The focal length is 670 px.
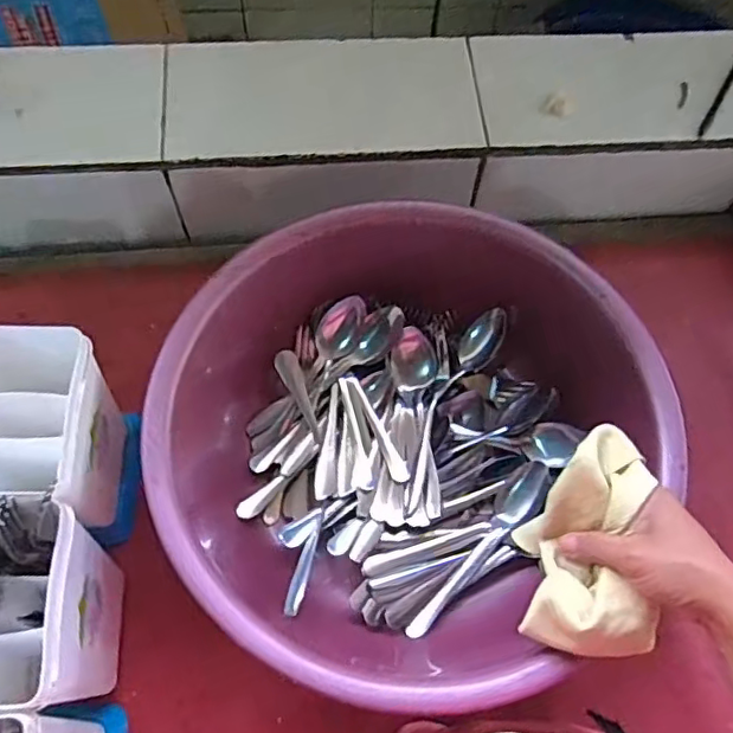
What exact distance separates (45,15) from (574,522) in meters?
1.308

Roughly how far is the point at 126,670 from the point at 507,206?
0.571 metres

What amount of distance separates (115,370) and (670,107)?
59.6 centimetres

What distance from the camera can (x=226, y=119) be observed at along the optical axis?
25.54 inches

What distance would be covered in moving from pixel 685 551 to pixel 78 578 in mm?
388

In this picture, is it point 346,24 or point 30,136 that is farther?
point 346,24

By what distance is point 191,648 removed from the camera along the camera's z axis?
1.776 ft

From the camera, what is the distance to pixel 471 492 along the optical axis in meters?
0.593

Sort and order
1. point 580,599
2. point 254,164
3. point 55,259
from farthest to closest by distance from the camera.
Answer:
point 55,259 → point 254,164 → point 580,599

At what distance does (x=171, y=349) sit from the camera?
51.8cm

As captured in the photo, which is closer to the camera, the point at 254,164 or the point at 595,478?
the point at 595,478

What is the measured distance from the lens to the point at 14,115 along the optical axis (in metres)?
0.645

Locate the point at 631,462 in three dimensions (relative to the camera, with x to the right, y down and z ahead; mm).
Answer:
(176, 64, 440)

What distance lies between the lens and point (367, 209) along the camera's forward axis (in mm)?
600

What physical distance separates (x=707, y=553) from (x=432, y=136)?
0.431 metres

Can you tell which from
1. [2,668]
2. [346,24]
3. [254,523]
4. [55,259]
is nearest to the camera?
[2,668]

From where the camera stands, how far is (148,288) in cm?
70.0

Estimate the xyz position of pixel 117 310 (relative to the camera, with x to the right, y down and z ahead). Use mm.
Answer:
(-251, -55, 690)

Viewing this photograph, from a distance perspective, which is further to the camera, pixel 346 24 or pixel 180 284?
pixel 346 24

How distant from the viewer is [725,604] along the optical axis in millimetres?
375

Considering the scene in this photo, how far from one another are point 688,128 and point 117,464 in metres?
0.612

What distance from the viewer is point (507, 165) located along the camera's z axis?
68.8 cm

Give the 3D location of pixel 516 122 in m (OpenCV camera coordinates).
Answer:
(0.157, -0.252, 0.708)
